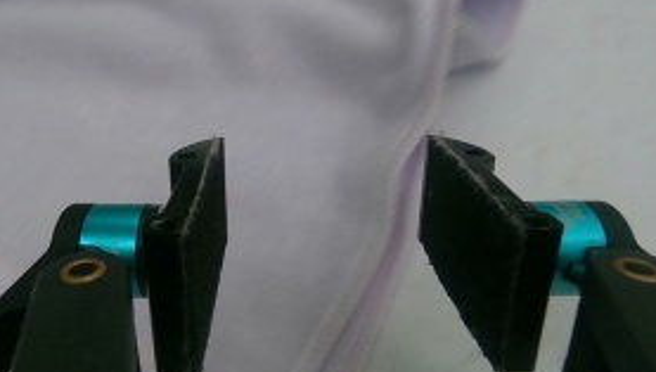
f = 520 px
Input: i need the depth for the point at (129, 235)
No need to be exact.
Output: Around 3 inches.
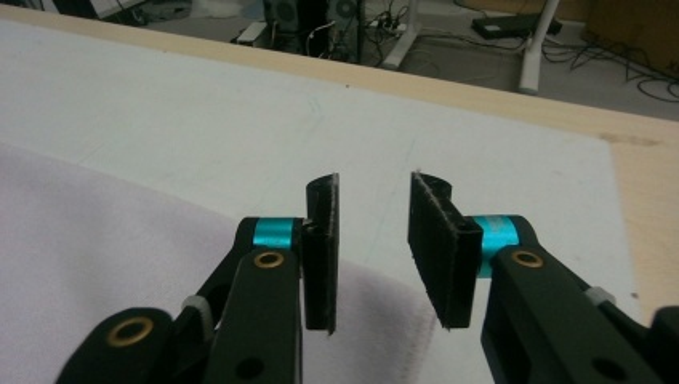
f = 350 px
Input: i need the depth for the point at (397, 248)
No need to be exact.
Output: Around 7 inches.
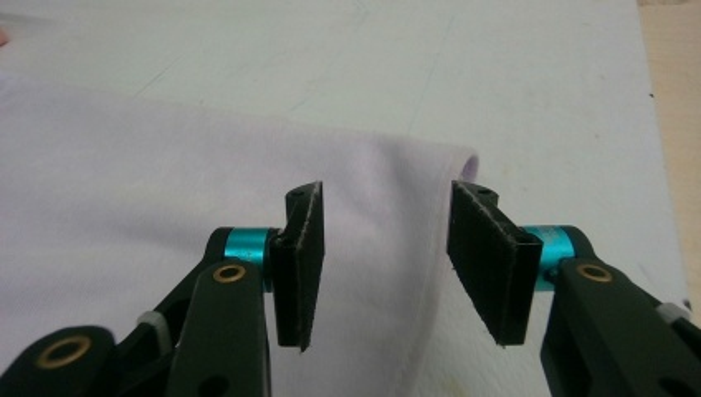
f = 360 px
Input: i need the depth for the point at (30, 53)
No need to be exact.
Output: Around 13 inches.
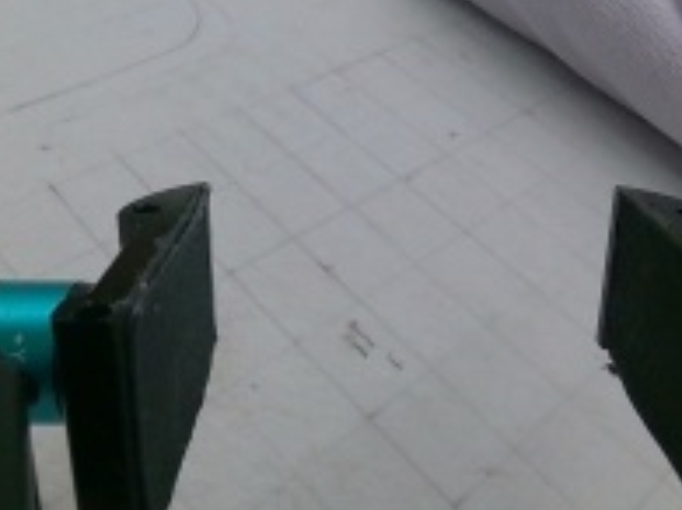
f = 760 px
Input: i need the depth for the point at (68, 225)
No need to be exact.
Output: Around 7 inches.
